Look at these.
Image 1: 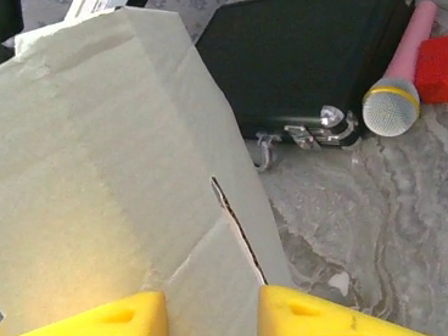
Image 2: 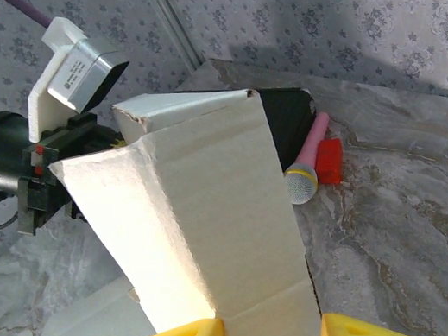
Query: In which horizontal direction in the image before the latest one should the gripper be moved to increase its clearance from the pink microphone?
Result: Left
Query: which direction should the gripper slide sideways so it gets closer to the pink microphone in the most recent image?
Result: Right
